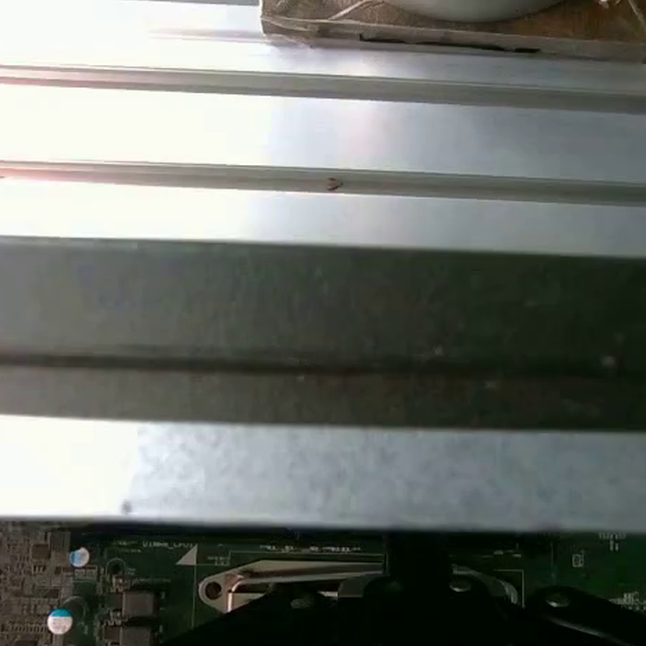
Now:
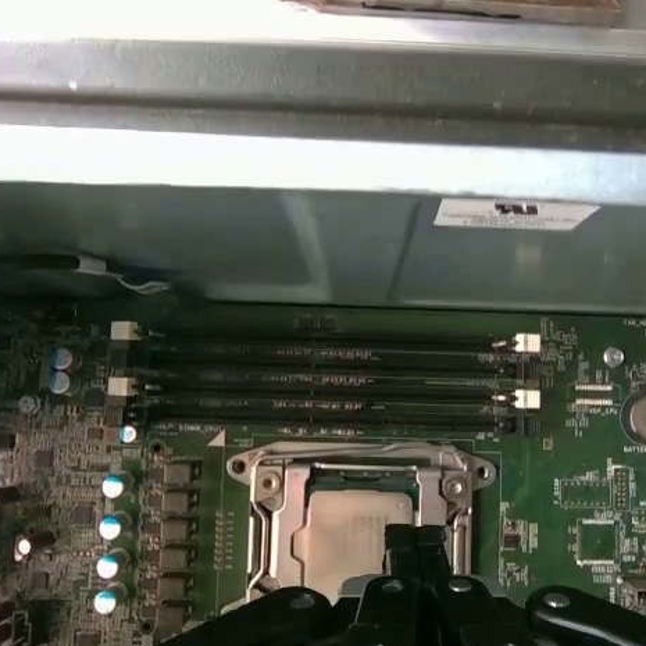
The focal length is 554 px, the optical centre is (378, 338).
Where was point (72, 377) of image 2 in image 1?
hidden
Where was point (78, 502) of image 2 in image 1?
[20, 635]
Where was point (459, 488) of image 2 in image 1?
hidden
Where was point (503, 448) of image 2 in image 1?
[526, 566]
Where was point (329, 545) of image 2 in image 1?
out of view
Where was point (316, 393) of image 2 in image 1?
hidden
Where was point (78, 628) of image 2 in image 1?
out of view
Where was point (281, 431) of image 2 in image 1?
[264, 548]
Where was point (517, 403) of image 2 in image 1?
hidden
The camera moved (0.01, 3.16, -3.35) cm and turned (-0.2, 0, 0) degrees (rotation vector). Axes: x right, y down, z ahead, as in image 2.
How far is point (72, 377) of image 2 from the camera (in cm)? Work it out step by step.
Match in image 1: hidden, so can't triangulate
Depth by eye ≈ 20.7 cm
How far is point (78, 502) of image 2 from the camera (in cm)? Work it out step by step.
Match in image 1: (20, 635)
Lens distortion: small
With the camera's turn undone = (20, 635) rotated by (0.2, 0, 0) degrees = (21, 633)
Parallax in y = 633 - 502 = 131 px
Pixels from centre = 633 - 338 = 295 px
Depth = (focal length · move down - pixels from centre · move ahead) / parallax = (554 · 3.16 - 295 · (-3.35)) / 131 = (1750.64 - (-988.25)) / 131 = 2738.89 / 131 = 20.9 cm
